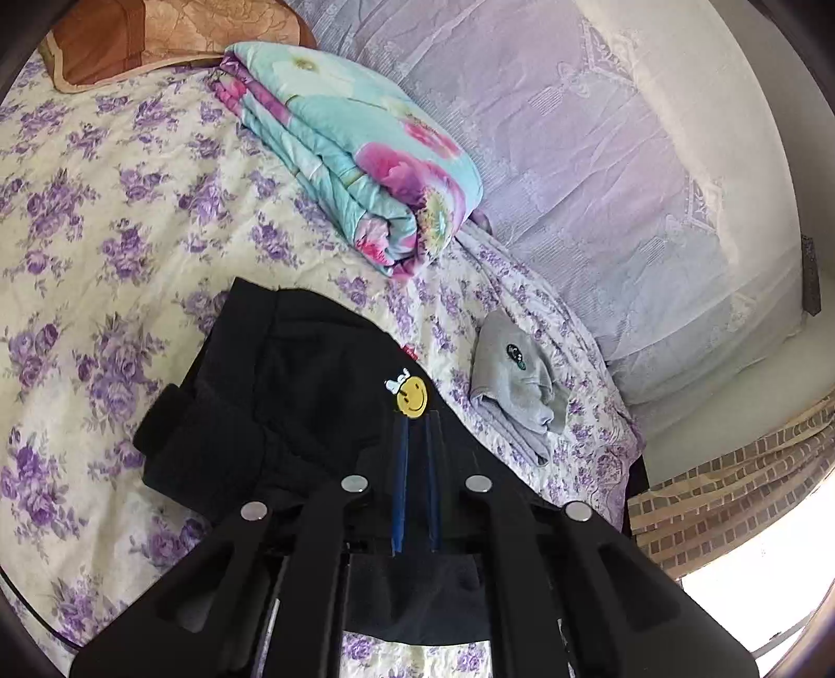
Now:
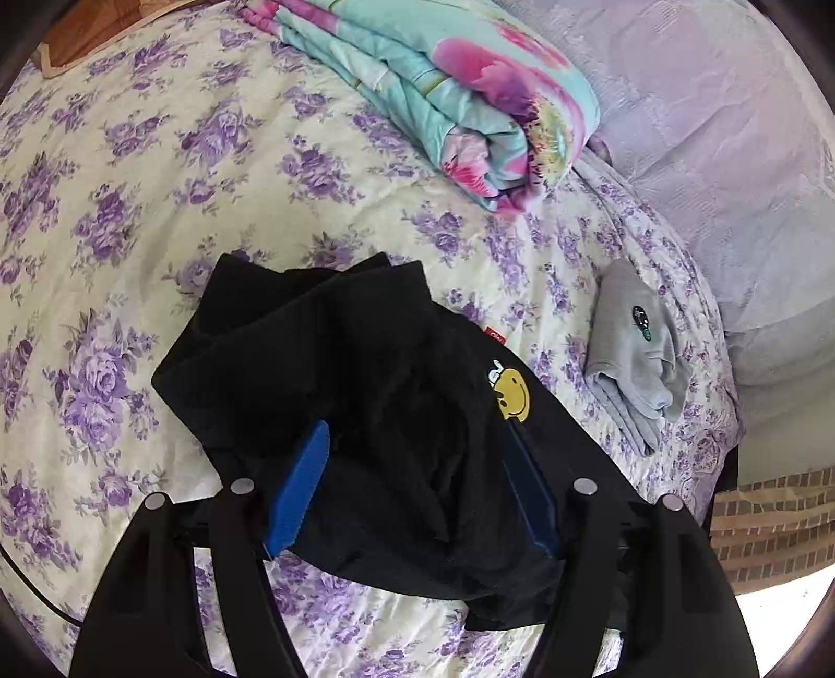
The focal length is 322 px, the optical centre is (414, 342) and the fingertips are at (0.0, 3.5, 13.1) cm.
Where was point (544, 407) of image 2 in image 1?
[441, 413]
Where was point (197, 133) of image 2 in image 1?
[190, 197]
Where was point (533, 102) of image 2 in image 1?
[423, 194]
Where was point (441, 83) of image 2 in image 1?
[359, 178]
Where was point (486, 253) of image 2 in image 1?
[385, 306]
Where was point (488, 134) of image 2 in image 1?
[389, 218]
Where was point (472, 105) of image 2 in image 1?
[379, 196]
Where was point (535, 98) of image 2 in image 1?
[425, 191]
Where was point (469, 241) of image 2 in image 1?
[373, 297]
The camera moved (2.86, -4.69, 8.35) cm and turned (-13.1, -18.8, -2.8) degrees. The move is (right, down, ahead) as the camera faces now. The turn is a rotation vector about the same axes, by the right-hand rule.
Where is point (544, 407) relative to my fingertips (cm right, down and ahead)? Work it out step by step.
Match in image 1: (441, 413)
Lens distortion: small
Without the rotation = (441, 413) rotated by (13.1, 18.8, 2.8) degrees = (551, 344)
Disparity in y = 344 - 407 = -63 px
Pixels from centre = 344 - 342 = 2 px
Depth = (focal length * move down - pixels from centre * move ahead) / disparity = (322 * (-4.69) - 2 * 8.35) / (-63) = (-1510.18 - 16.7) / (-63) = -1526.88 / (-63) = 24.2 cm
Right of the camera ~ 10.6 cm
Down from the camera ~ 5.3 cm
Offset = (right, down, depth) - fingertips = (10.6, 5.3, 24.2) - (0.0, 3.5, 13.1) = (10.6, 1.8, 11.1) cm
Between the fingers? no
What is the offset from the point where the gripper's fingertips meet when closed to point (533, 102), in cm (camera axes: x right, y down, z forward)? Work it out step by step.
Match in image 1: (423, 194)
Lens distortion: too large to triangulate
Estimated depth ~ 19.0 cm
Right of the camera ~ 9.5 cm
Down from the camera ~ -19.2 cm
Offset = (right, down, depth) - fingertips = (9.5, -19.2, 19.0) - (0.0, 3.5, 13.1) = (9.5, -22.7, 5.9) cm
Between the fingers? no
